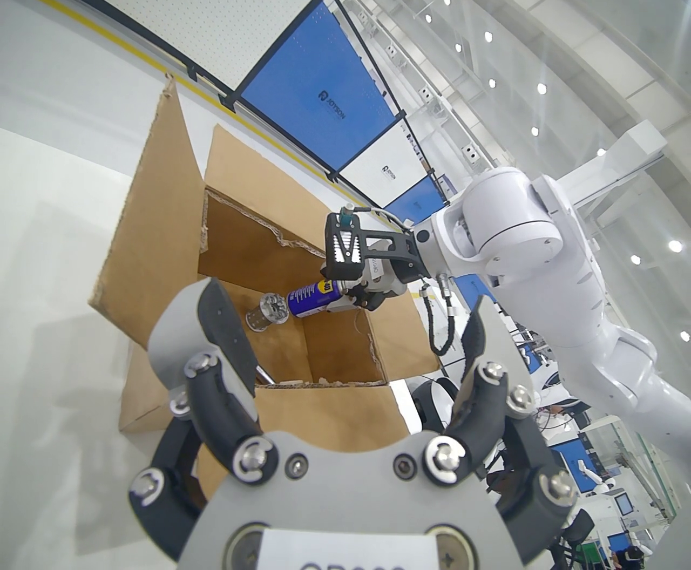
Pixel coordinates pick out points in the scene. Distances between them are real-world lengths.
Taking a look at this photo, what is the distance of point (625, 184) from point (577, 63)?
117.15 inches

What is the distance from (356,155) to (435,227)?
10.398 feet

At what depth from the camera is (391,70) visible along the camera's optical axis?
5.397 m

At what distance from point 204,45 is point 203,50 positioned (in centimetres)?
3.5

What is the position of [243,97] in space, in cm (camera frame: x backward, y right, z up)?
(-207.4, -91.5, 156.1)

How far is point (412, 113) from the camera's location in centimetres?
574.8

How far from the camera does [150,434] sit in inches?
10.70

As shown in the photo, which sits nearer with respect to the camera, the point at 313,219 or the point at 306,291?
the point at 306,291

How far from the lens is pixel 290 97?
220.9cm

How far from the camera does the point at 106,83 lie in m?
1.162

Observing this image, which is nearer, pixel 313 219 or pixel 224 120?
pixel 313 219

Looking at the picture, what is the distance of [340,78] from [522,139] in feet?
20.973

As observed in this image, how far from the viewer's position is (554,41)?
520.4cm

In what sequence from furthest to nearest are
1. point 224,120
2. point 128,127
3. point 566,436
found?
point 566,436
point 224,120
point 128,127

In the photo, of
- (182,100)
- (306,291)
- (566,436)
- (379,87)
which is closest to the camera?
(306,291)

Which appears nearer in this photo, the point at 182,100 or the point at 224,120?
the point at 182,100

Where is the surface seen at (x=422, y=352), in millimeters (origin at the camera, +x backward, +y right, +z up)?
(-480, 131, -126)

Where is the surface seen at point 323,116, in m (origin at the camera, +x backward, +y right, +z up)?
(-2.482, -0.290, 1.652)

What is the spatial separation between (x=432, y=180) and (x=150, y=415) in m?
4.548

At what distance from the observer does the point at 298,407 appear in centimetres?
24.9

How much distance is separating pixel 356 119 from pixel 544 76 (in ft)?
21.260

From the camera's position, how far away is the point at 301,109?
7.665ft

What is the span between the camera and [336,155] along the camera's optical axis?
297.5 centimetres
